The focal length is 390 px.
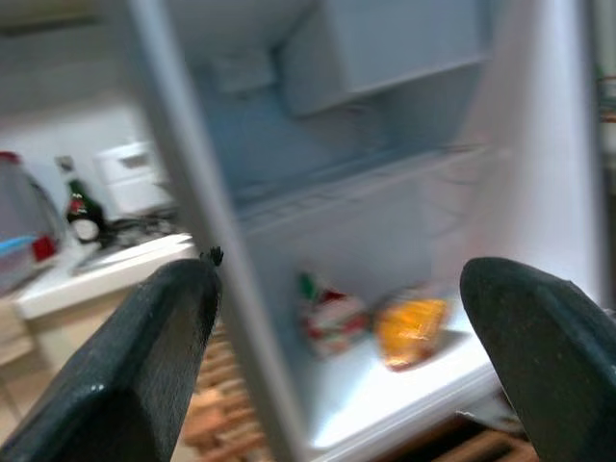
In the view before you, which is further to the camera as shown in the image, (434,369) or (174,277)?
(434,369)

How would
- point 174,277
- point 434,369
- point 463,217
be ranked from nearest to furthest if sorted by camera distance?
point 174,277 → point 434,369 → point 463,217

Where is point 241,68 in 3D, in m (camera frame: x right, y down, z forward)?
(-0.097, -0.223, 0.541)

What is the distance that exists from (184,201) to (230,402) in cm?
27.3

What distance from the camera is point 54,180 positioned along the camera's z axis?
94.5 cm

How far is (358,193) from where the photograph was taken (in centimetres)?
44.6

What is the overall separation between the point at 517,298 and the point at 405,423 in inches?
12.25

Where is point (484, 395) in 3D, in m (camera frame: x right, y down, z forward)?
(0.159, 0.151, 0.359)

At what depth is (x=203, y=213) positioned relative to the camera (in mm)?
293

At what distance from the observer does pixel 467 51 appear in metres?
0.39

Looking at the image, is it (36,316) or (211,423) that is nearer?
(211,423)

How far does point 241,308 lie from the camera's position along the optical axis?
0.31 metres

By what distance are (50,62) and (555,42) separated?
99.9cm

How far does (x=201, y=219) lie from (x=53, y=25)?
0.89m

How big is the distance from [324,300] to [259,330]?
147mm

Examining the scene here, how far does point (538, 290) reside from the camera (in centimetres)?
7.3

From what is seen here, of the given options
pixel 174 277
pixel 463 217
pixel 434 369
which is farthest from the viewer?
pixel 463 217

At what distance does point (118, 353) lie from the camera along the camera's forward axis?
60mm

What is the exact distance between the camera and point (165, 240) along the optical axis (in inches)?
27.78

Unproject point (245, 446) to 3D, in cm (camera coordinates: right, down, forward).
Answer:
(-6.6, 21.8, 39.6)

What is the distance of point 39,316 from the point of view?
2.015ft

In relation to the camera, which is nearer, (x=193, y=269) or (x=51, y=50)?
(x=193, y=269)

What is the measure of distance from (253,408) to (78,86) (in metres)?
0.91
